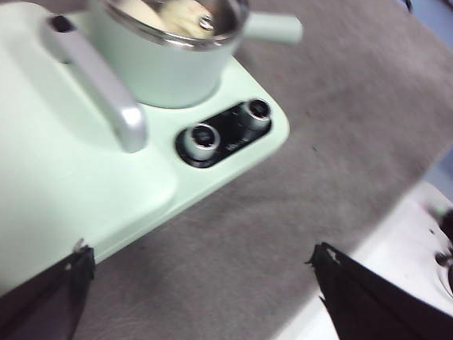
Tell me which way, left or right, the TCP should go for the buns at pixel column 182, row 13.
left
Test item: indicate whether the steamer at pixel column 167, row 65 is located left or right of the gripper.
left
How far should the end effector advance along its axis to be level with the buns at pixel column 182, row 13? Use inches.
10.4in
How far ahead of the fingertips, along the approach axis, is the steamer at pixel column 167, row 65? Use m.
0.237m
